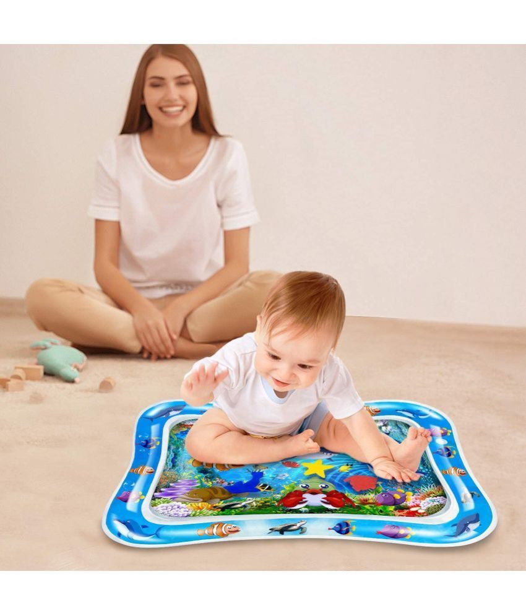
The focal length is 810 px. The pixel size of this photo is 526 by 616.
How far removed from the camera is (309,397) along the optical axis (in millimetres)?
1389

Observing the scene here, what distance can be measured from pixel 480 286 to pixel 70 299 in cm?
137

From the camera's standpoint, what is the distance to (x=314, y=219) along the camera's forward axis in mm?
2744

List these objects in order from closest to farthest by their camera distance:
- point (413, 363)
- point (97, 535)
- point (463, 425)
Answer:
point (97, 535) < point (463, 425) < point (413, 363)

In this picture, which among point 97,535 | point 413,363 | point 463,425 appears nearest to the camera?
point 97,535

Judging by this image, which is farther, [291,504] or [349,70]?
[349,70]

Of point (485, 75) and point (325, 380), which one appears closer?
point (325, 380)

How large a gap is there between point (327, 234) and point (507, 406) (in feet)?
3.65

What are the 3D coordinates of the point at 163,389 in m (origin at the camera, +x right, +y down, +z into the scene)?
(-0.23, 0.19, 1.86)

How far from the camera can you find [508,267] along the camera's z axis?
269cm

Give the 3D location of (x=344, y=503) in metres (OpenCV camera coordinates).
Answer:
(0.13, 0.30, 1.25)

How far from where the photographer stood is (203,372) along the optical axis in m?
1.26

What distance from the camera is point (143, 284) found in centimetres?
234

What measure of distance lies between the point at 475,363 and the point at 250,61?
1.24m

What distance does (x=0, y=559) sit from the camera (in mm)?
1103

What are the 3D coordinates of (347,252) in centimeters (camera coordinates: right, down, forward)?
(29, -19, 276)

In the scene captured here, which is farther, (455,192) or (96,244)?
(455,192)

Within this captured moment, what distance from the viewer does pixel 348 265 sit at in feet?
9.09

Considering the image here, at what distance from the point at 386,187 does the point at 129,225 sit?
91 cm

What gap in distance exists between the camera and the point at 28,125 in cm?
272

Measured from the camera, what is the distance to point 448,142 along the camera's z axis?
266 cm

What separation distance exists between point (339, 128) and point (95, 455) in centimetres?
160

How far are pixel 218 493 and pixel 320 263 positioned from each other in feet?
5.17
